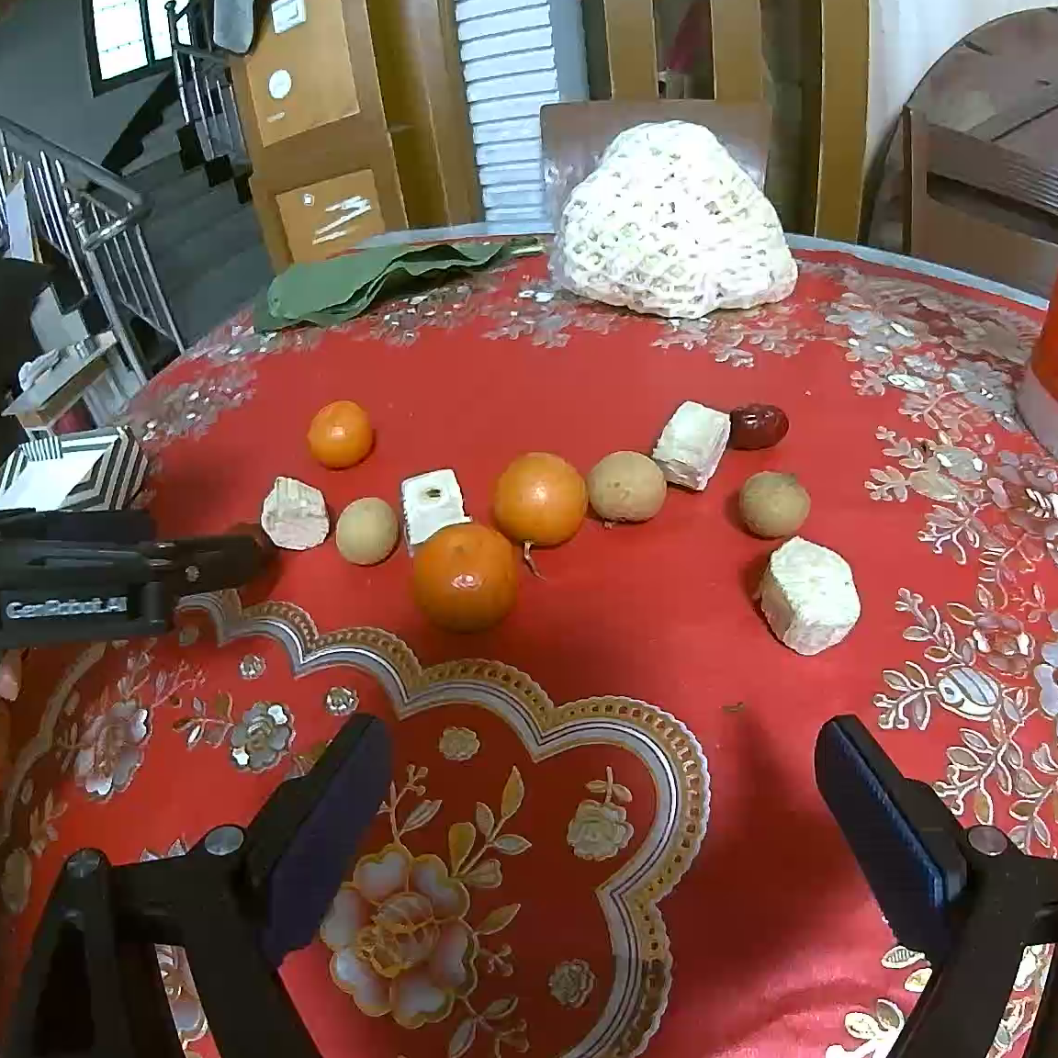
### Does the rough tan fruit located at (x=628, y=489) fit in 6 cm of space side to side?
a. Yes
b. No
a

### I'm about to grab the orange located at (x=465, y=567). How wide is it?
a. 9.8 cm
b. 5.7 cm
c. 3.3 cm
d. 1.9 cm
c

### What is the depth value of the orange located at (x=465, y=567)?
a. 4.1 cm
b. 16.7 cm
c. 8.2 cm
b

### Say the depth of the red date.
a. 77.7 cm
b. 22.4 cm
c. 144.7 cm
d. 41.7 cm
b

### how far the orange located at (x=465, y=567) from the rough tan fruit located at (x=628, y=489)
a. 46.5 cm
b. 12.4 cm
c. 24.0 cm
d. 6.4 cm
d

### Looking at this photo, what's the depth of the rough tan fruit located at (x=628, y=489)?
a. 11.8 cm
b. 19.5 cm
b

